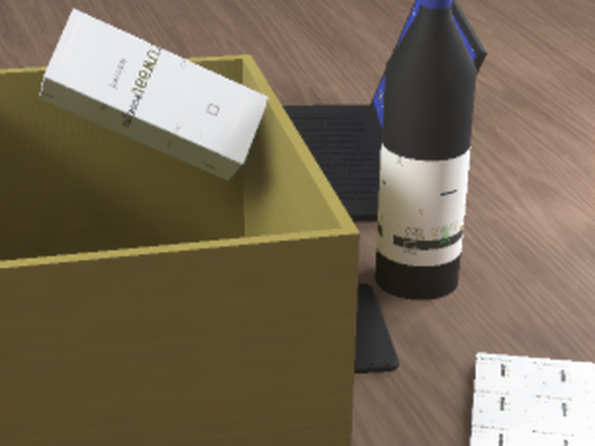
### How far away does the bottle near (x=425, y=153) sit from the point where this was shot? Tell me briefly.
The camera is 1.22 metres from the bottle near (x=425, y=153).

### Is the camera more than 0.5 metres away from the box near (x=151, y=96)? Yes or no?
yes

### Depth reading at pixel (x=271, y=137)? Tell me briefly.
Depth: 1.17 metres.

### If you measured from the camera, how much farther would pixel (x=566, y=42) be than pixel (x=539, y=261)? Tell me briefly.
Estimated 0.66 metres.

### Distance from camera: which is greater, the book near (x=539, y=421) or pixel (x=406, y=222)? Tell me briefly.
Pixel (x=406, y=222), I'd say.

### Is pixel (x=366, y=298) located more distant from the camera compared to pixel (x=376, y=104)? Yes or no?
no

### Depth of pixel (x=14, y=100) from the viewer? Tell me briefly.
The depth is 1.24 metres.

